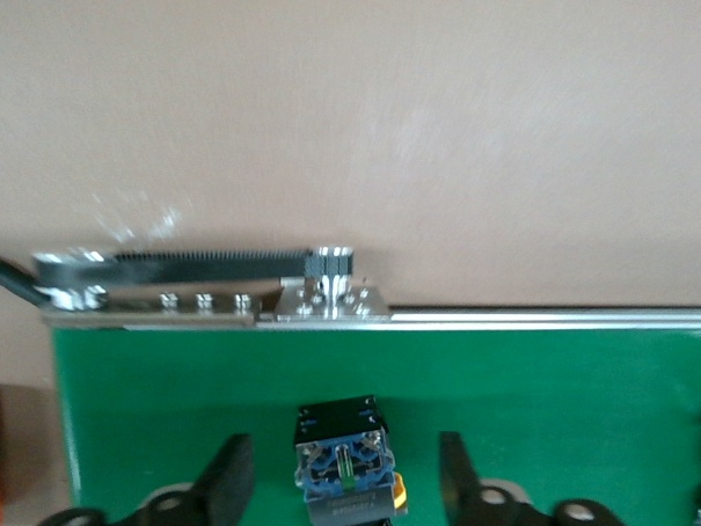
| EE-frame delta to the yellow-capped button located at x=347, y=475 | right 0 mm, then down 9 mm, then forward 0 mm |
